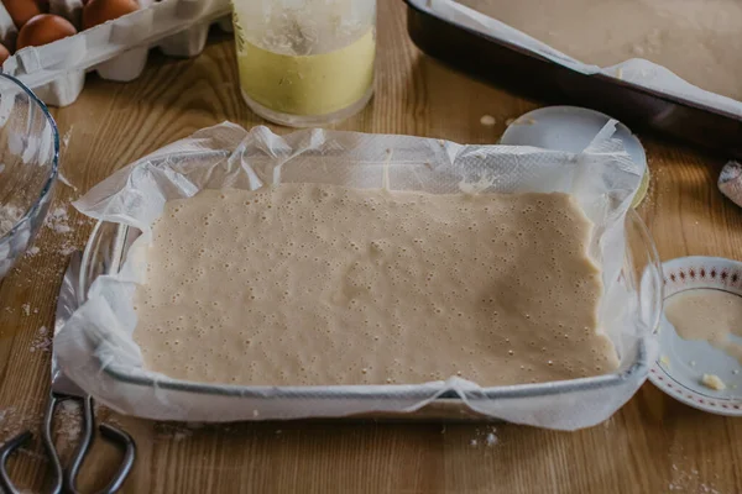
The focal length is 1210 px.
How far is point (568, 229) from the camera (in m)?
0.936
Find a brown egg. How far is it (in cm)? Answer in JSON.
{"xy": [43, 31], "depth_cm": 104.2}
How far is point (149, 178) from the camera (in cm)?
93.1
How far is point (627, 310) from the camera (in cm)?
86.3
